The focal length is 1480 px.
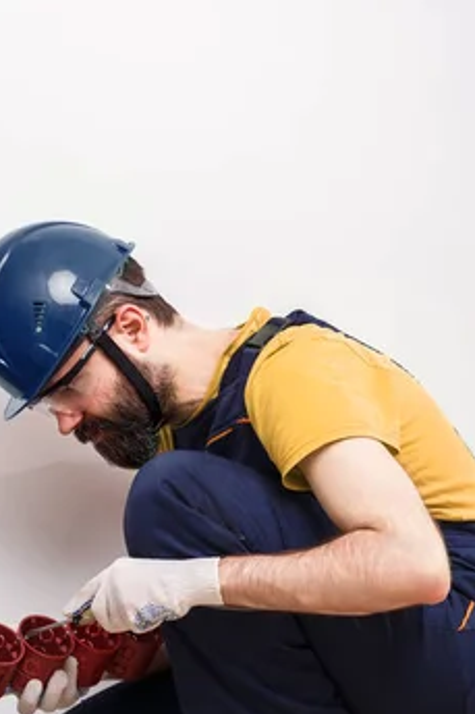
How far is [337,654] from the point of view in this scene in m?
1.99

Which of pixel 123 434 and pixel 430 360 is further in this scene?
pixel 430 360

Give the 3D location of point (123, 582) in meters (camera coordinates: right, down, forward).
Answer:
(-0.15, 0.29, 1.89)

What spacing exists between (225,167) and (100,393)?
1.87 feet

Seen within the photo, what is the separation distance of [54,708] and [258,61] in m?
1.11

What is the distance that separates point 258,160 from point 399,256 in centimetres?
29

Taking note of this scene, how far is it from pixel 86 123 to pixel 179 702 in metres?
0.94

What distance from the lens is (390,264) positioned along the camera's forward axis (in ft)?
8.26

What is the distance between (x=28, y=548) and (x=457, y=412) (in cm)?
76

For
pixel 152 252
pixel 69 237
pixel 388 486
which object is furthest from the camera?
pixel 152 252

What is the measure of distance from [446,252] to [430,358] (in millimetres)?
184

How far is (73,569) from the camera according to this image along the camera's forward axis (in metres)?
2.37

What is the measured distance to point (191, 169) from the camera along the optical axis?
245 cm

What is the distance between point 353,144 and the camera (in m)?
2.52

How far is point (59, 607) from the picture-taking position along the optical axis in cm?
236

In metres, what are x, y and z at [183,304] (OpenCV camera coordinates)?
(-0.09, -0.09, 2.44)

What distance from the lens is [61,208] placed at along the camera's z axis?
7.85ft

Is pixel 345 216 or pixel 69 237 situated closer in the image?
pixel 69 237

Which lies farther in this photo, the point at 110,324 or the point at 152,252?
the point at 152,252

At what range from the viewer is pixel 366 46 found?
254 cm

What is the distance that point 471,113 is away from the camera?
2.57 meters

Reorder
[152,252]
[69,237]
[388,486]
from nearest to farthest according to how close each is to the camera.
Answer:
[388,486] → [69,237] → [152,252]

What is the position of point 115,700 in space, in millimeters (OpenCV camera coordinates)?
(-187, 525, 2266)
